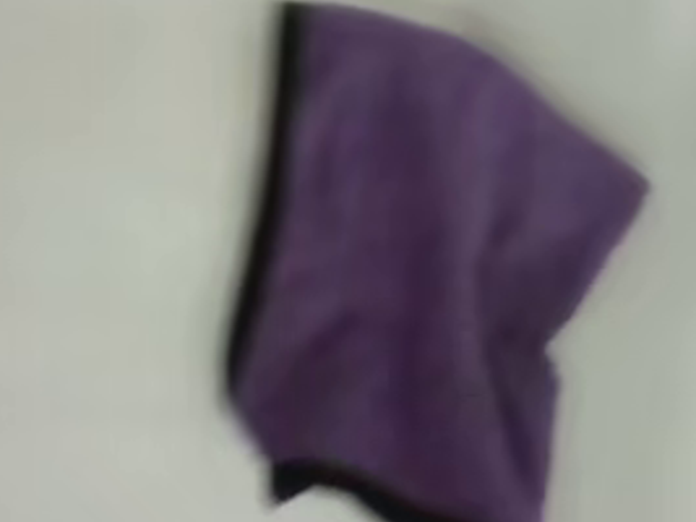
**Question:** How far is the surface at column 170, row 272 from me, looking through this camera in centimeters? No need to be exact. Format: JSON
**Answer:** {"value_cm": 42}

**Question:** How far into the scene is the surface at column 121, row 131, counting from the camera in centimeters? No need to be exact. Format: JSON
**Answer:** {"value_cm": 41}

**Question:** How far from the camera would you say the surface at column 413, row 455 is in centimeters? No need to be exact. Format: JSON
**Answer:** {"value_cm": 41}

